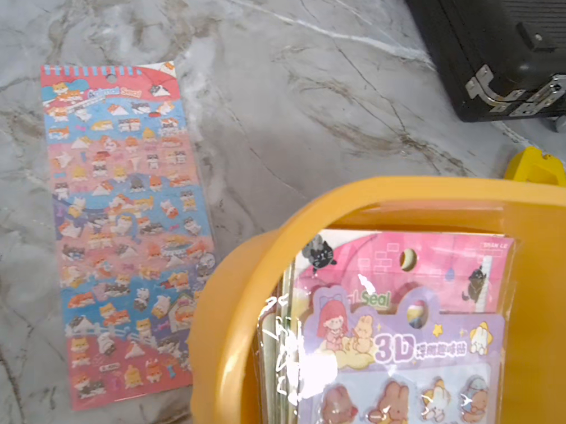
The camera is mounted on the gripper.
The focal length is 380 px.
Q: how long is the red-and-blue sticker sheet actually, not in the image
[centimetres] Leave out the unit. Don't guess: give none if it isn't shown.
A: 21.2
